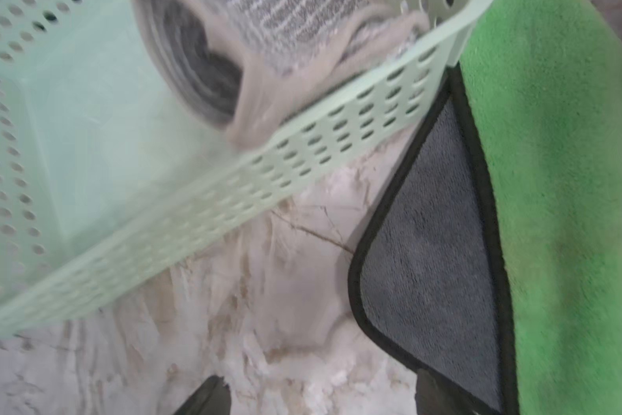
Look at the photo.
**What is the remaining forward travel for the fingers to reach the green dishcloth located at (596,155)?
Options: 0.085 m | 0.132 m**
0.085 m

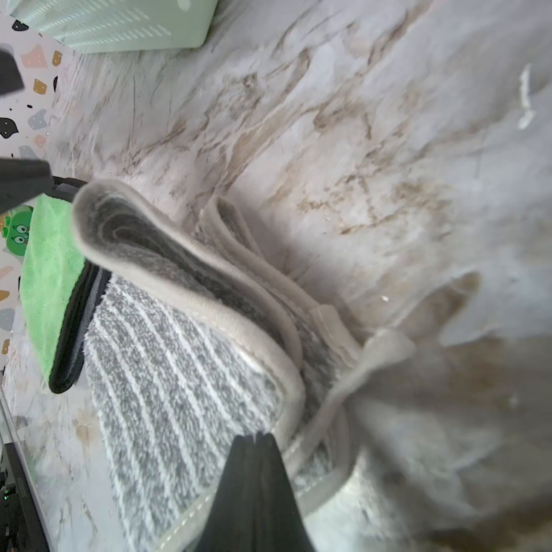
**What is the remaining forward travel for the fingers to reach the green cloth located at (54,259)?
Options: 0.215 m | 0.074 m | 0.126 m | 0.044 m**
0.215 m

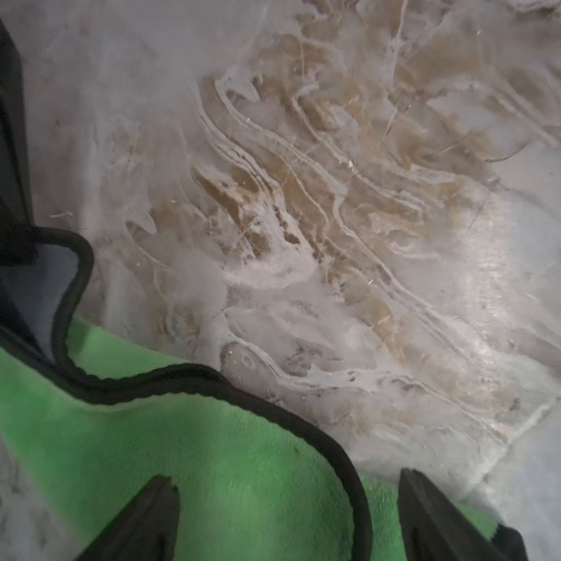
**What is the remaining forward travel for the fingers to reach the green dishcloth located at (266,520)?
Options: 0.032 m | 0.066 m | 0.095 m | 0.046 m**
0.032 m

